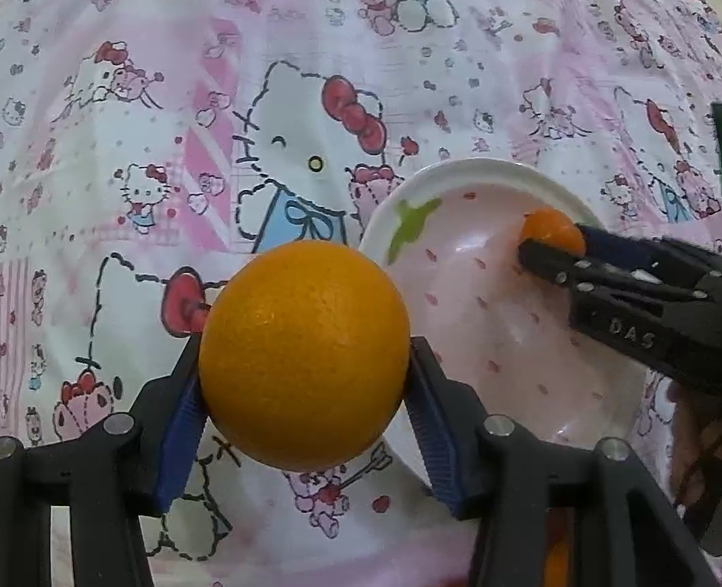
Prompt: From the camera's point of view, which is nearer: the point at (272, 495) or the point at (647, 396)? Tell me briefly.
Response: The point at (272, 495) is nearer the lens.

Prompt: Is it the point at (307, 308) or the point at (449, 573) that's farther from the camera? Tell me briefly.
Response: The point at (449, 573) is deeper.

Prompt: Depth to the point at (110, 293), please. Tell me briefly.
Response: Close to 16 centimeters.

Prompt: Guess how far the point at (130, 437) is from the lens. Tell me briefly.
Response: The camera is 7 centimeters from the point at (130, 437).

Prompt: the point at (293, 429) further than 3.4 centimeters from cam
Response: Yes.

